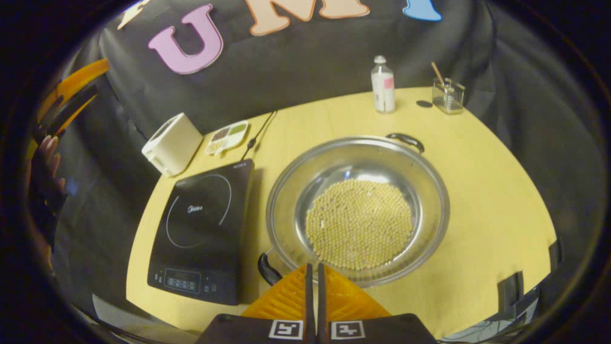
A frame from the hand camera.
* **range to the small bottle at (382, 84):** 16.9 in
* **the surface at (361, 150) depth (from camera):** 13.3 in
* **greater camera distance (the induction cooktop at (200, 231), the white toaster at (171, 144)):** the white toaster
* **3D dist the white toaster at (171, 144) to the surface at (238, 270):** 20.0 in
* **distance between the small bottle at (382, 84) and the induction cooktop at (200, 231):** 22.2 in
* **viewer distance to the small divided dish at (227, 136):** 24.4 in
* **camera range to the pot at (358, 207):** 12.9 in
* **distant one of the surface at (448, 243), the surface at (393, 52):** the surface at (393, 52)
